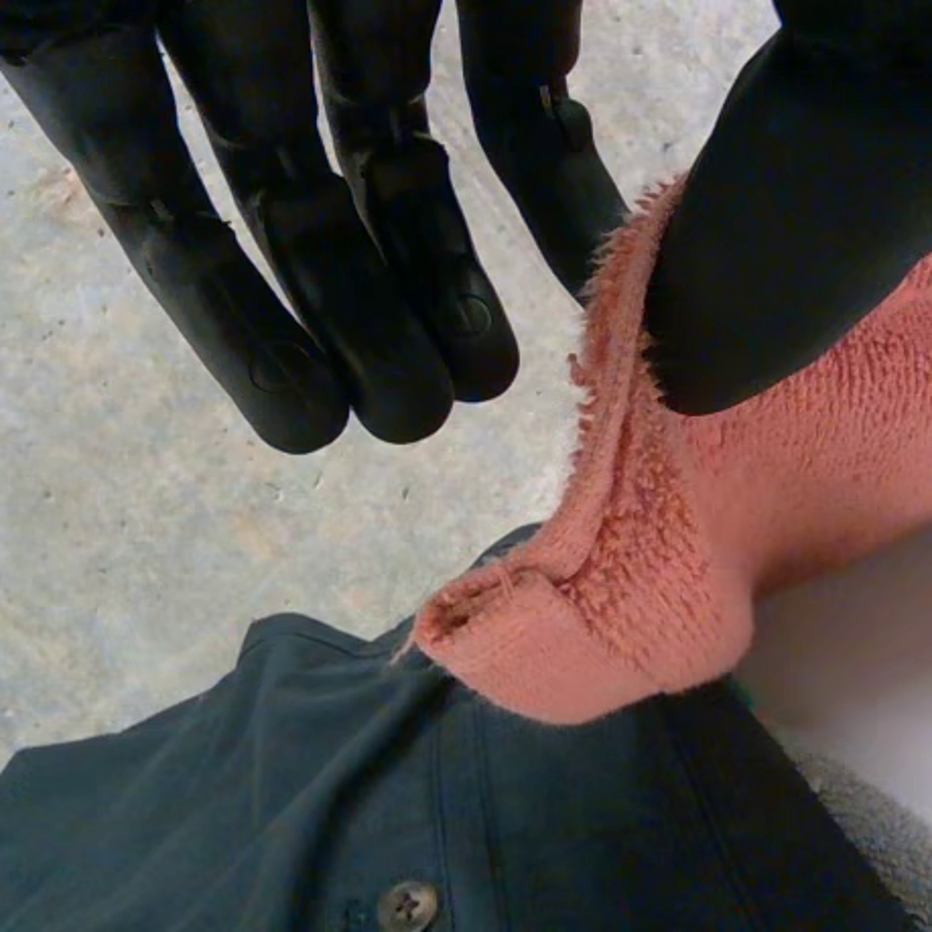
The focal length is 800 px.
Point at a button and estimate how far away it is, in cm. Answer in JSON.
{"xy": [413, 896], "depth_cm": 19.7}
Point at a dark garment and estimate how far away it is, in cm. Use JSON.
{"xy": [336, 774], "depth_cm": 21.9}
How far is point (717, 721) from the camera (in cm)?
22.9
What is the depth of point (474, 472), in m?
0.614
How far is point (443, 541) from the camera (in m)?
0.614
